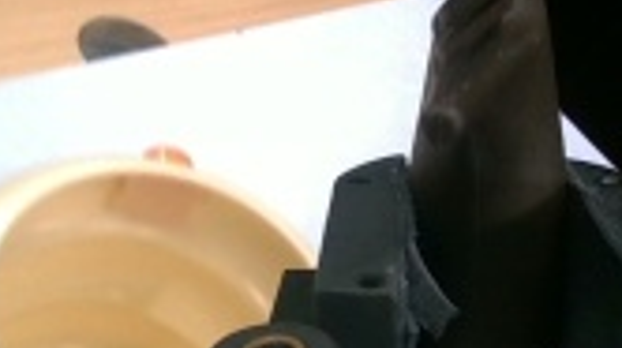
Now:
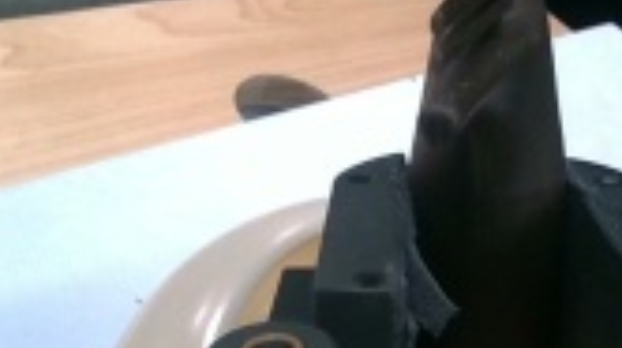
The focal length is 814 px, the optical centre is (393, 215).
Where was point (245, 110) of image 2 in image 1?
[87, 50]
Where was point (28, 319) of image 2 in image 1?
out of view
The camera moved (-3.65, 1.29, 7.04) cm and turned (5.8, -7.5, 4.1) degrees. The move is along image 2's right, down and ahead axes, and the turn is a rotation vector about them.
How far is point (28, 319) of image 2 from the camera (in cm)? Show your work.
In image 1: out of view, so can't triangulate
Depth ≈ 20.3 cm
